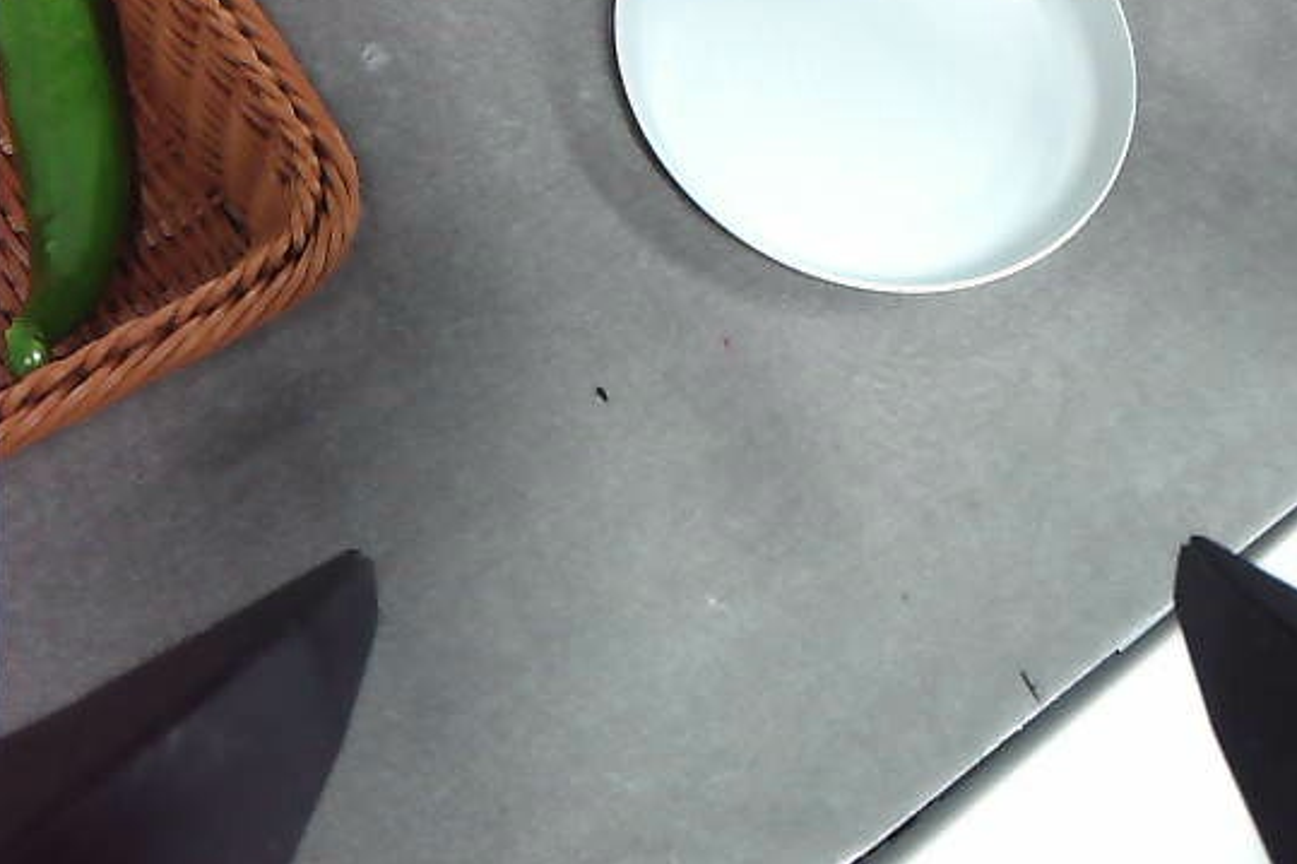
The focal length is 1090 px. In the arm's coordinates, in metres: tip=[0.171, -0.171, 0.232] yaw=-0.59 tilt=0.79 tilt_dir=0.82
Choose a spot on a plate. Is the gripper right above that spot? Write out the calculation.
Plate: pixel (877, 54)
Where the gripper would land: (669, 709)
Offset right in the image ≈ 0.065 m
Offset up in the image ≈ 0.224 m
Image right, in the arm's axes = (cos(yaw), sin(yaw)) = (cos(-0.59), sin(-0.59)) = (0.831, -0.556)
Image up, in the arm's axes = (-sin(yaw), cos(yaw)) = (0.556, 0.831)
Move = offset right × image right + offset up × image up = 0.065 × (0.831, -0.556) + 0.224 × (0.556, 0.831) = (0.179, 0.150) m
Goal = tip + move = (0.171, -0.171) + (0.179, 0.150) = (0.350, -0.021) m
Distance to move = √(0.179² + 0.150²) = 0.234 m
Lined up (within 0.02 m)? 0.234 ≥ 0.02, so no
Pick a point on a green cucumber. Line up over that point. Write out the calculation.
Green cucumber: pixel (54, 95)
Where the gripper would land: (669, 709)
Offset right in the image ≈ -0.179 m
Offset up in the image ≈ 0.157 m
Image right, in the arm's axes = (cos(yaw), sin(yaw)) = (cos(-0.59), sin(-0.59)) = (0.831, -0.556)
Image up, in the arm's axes = (-sin(yaw), cos(yaw)) = (0.556, 0.831)
Move = offset right × image right + offset up × image up = -0.179 × (0.831, -0.556) + 0.157 × (0.556, 0.831) = (-0.061, 0.230) m
Goal = tip + move = (0.171, -0.171) + (-0.061, 0.230) = (0.110, 0.059) m
Distance to move = √((-0.061)² + 0.230²) = 0.238 m
Lined up before moving (within 0.02 m)? 0.238 ≥ 0.02, so no
